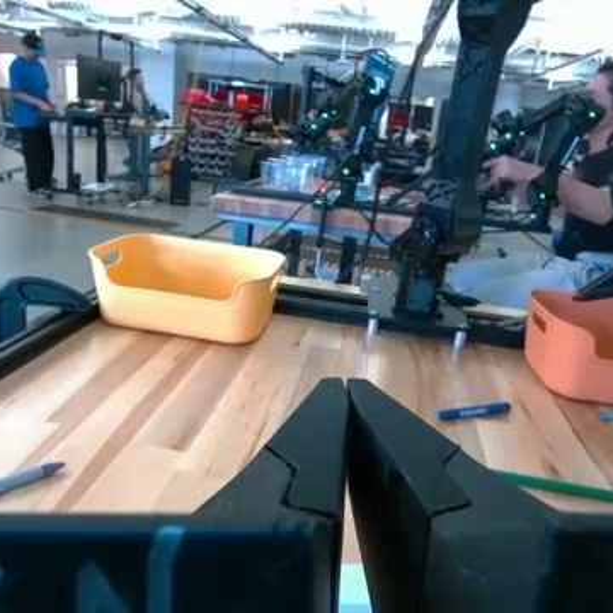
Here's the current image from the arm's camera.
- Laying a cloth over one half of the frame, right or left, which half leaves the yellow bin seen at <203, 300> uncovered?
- Right
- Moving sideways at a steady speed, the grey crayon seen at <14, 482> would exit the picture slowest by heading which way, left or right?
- Right
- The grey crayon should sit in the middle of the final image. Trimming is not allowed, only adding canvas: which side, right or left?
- Left
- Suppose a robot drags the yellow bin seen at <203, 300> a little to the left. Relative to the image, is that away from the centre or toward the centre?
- Away from the centre
